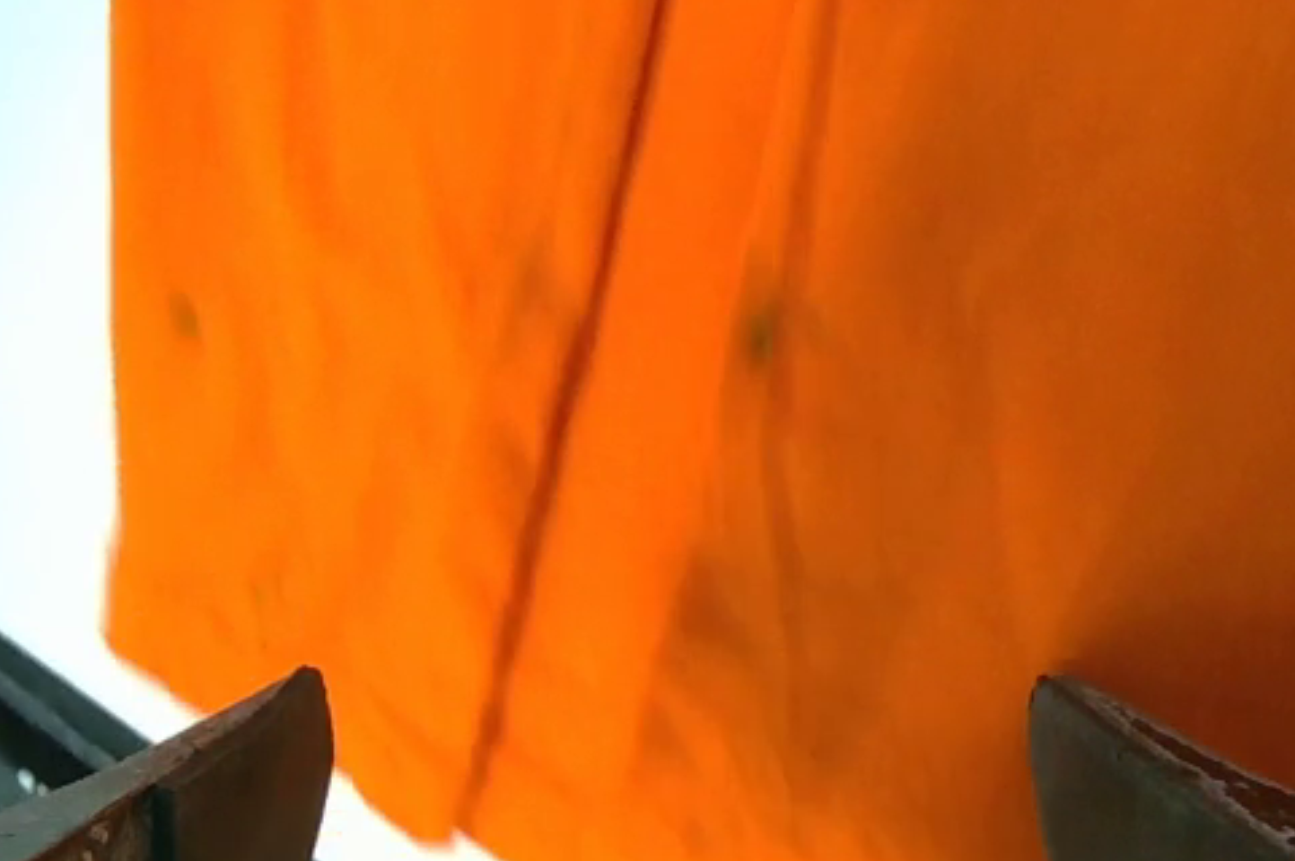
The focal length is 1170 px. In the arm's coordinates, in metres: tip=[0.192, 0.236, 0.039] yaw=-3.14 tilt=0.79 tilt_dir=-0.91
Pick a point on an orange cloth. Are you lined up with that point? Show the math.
Orange cloth: at (846, 302)
Where the gripper would land if it went straight down: (771, 638)
Offset right in the image ~ 0.011 m
Offset up in the image ~ 0.049 m
Image right, in the arm's axes = (cos(yaw), sin(yaw)) = (cos(-3.14), sin(-3.14)) = (-1.000, -0.002)
Image up, in the arm's axes = (-sin(yaw), cos(yaw)) = (0.002, -1.000)
Move = offset right * image right + offset up * image up = 0.011 * (-1.000, -0.002) + 0.049 * (0.002, -1.000) = (-0.011, -0.049) m
Target = tip + move = (0.192, 0.236) + (-0.011, -0.049) = (0.181, 0.187) m
Length of the move = sqrt((-0.011)**2 + (-0.049)**2) = 0.050 m
Lined up (within 0.02 m)? 0.050 >= 0.02, so no
